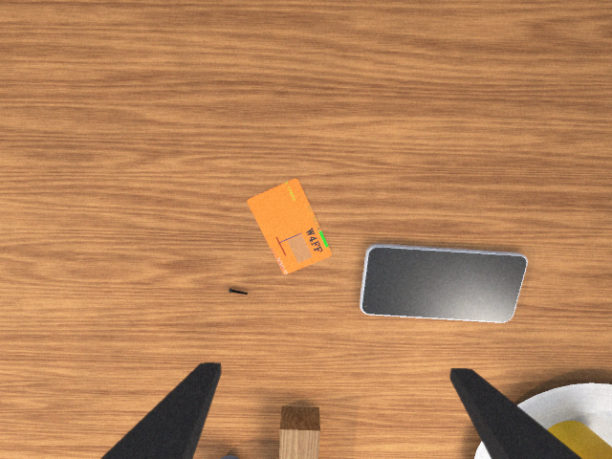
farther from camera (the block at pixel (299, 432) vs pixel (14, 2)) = the block at pixel (299, 432)
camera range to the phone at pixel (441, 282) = 14.0 inches
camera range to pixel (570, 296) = 14.5 inches
